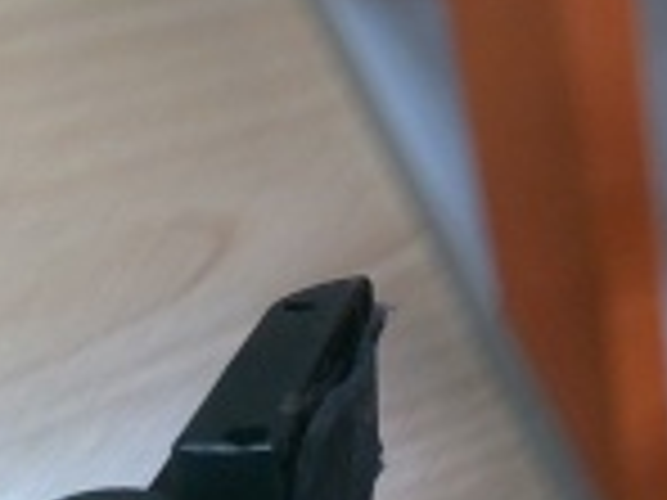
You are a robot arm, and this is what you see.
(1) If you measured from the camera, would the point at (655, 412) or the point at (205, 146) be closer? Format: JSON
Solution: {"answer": "point at (655, 412)"}
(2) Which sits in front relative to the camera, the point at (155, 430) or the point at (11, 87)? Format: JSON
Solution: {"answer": "point at (155, 430)"}
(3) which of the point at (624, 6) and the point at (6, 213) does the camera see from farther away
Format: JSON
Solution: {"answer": "point at (6, 213)"}
